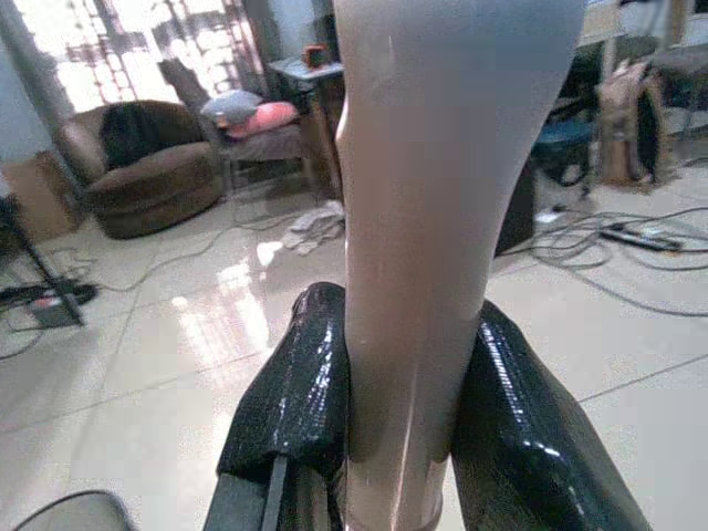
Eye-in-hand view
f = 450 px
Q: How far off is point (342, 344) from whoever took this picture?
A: ~69 mm
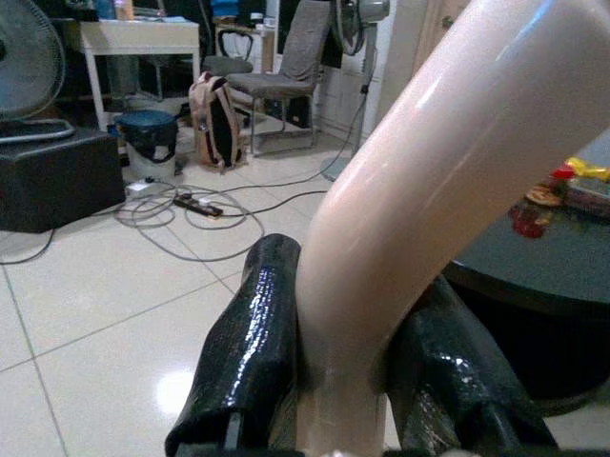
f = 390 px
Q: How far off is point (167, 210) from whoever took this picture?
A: ~1526 mm
